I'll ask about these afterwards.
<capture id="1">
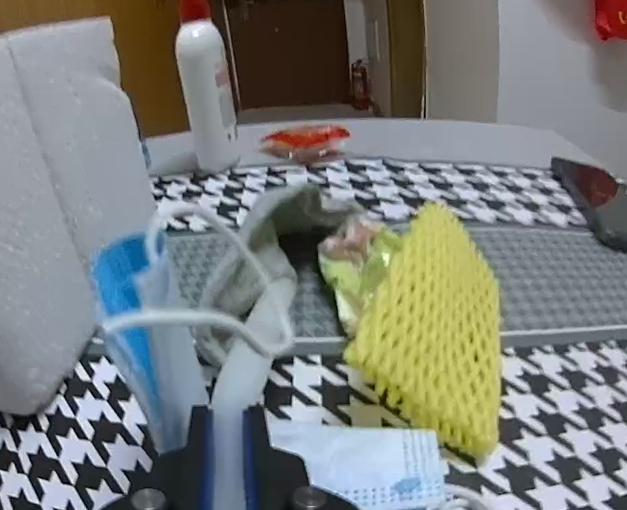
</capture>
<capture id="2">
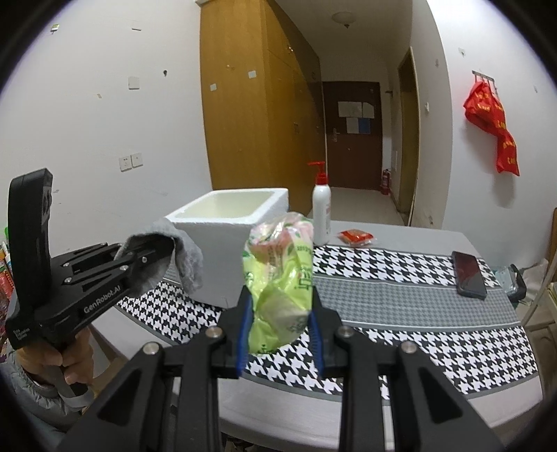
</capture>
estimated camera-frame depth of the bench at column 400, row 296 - 0.33 m.
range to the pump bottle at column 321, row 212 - 0.48 m.
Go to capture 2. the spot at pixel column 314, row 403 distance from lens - 0.19 m.
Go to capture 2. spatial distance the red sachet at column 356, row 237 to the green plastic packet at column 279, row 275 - 0.43 m.
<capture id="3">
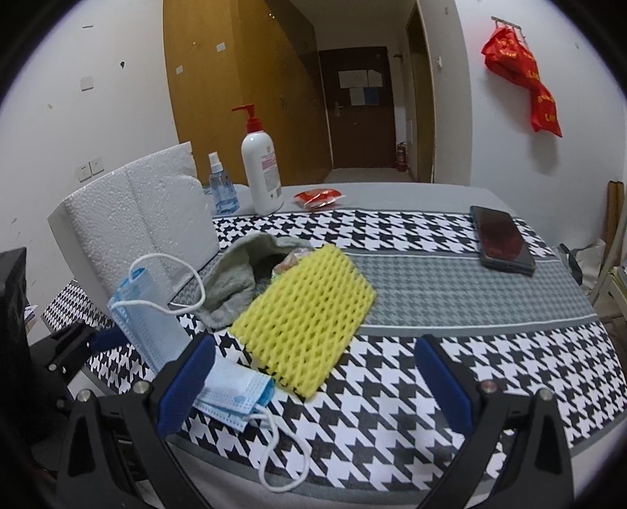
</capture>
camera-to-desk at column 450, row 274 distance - 0.22 m.
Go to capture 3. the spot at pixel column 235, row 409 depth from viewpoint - 0.12 m.
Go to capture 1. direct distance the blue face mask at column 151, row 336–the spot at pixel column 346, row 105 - 3.93 m.
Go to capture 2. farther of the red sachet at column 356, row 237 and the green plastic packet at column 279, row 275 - The red sachet.
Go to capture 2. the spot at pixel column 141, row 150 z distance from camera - 1.07 m.
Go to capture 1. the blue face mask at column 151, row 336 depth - 0.09 m.
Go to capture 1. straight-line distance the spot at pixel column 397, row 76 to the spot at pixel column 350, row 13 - 1.21 m.
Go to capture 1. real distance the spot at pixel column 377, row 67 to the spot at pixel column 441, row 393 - 3.43 m.
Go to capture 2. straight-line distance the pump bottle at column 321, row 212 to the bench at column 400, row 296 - 0.25 m.
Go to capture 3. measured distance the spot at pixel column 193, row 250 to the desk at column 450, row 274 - 0.30 m.
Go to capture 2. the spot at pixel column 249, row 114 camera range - 1.41 m.
